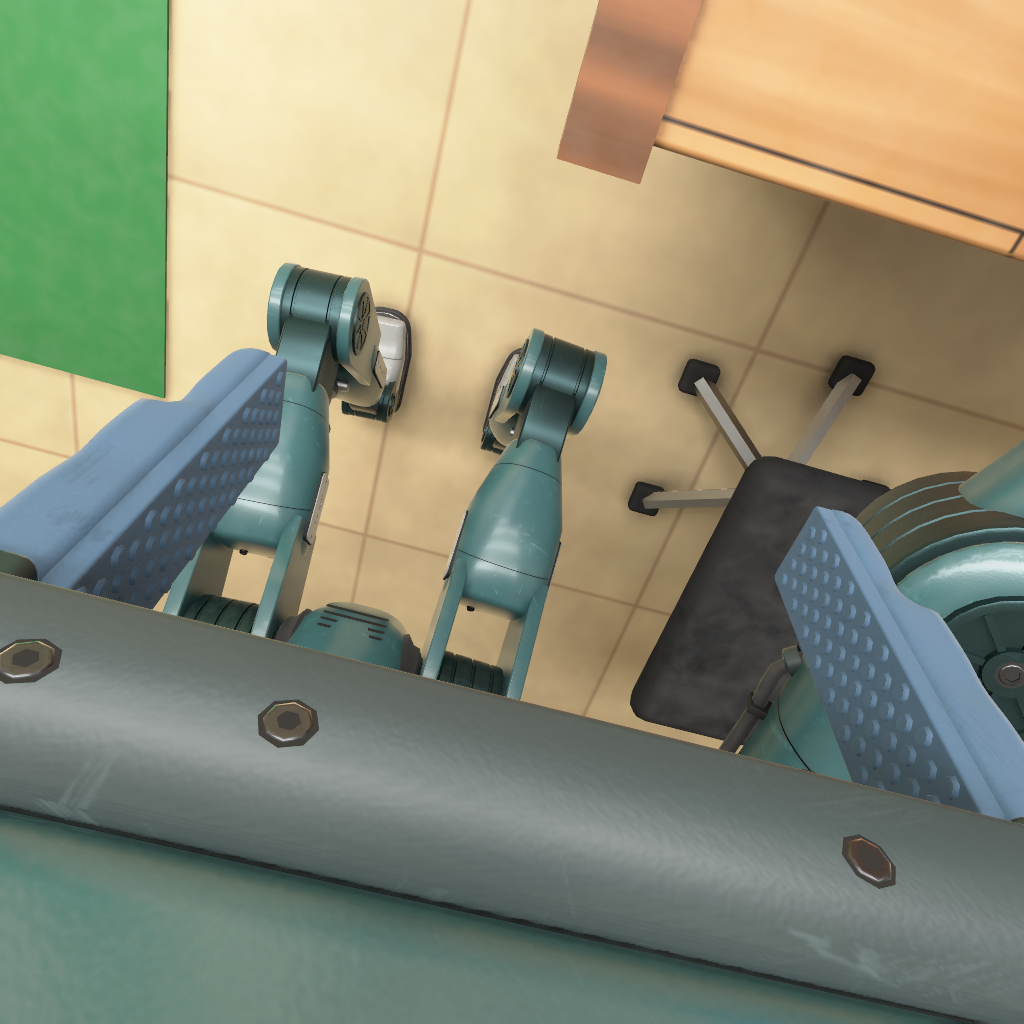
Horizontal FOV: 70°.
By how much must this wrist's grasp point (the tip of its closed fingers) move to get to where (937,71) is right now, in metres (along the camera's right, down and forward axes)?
(0.217, -0.224, 0.230)

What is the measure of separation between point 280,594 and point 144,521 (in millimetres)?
658

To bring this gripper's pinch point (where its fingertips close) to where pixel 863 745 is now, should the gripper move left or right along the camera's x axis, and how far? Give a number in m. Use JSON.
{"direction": "right", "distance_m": 0.049}

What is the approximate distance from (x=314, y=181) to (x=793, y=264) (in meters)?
0.785

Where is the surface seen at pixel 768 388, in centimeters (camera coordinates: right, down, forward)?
(45.7, -22.0, 129.3)

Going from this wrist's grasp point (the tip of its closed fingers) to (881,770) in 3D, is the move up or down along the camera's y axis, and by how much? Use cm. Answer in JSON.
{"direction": "down", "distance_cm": 4.7}

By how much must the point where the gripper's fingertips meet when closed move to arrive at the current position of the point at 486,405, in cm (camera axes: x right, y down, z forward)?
(-5.5, -19.0, 119.8)

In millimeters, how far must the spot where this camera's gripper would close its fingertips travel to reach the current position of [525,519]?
618

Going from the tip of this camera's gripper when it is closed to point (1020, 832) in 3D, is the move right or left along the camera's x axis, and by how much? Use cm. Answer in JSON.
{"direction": "right", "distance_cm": 4.2}

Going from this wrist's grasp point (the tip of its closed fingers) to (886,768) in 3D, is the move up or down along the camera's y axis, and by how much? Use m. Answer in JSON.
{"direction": "down", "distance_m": 0.046}

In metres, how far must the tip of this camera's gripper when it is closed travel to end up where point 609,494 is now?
1.294

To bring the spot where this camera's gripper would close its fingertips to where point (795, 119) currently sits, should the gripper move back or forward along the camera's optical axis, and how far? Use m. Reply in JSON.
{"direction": "forward", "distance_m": 0.247}

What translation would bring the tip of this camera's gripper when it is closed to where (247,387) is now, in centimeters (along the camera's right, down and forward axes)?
(-5.4, -1.4, -2.4)

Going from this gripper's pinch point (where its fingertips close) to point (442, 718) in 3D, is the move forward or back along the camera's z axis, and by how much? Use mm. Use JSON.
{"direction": "back", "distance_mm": 90}

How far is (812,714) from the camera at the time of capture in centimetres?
27.1

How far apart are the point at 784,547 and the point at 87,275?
1.226 m

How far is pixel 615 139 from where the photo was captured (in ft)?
1.333

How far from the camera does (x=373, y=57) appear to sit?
3.507 feet

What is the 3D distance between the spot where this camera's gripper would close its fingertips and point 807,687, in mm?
179

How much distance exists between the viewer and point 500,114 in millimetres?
1096
